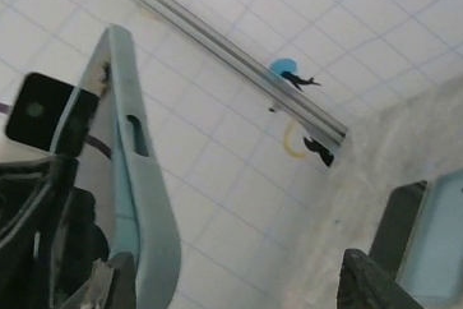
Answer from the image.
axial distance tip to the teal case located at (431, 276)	28.3cm
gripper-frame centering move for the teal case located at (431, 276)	18.9cm to the right, 29.1cm down
